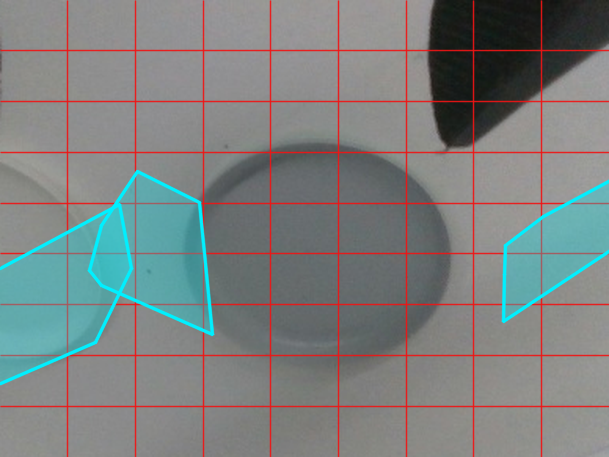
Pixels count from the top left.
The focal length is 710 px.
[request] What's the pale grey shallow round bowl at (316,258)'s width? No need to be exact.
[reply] 19 centimeters
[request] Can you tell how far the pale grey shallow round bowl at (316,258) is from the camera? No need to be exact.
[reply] 53 centimeters
